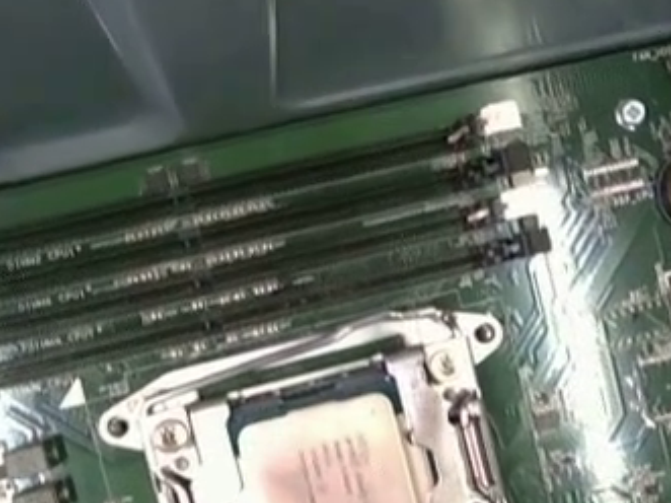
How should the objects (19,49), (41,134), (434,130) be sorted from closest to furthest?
(19,49) < (41,134) < (434,130)

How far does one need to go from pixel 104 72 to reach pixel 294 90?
0.049 metres

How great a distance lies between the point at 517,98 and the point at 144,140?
0.095 metres

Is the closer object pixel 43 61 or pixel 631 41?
pixel 43 61

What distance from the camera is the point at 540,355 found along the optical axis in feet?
0.673

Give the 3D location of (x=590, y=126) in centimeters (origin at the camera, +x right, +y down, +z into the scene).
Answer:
(6.7, -3.2, 21.2)

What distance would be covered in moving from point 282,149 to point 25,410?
9.0 cm

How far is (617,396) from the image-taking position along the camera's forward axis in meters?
0.206

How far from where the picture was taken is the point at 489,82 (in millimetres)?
210

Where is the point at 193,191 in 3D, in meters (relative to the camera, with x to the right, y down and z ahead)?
(-0.035, -0.014, 0.201)

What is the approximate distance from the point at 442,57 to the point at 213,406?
3.87 inches

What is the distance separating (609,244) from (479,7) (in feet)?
0.256

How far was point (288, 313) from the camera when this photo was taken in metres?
0.200

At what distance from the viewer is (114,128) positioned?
0.617 ft

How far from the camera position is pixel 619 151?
21.2 centimetres

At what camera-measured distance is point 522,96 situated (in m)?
0.212

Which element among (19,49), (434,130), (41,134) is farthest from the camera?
(434,130)

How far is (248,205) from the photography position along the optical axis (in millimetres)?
202

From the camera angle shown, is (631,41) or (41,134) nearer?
(41,134)

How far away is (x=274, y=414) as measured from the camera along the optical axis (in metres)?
0.192

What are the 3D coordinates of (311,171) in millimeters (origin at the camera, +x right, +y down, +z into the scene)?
(-6, -19, 204)

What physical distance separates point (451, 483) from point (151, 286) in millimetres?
88

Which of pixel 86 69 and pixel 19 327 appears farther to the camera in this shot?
pixel 19 327
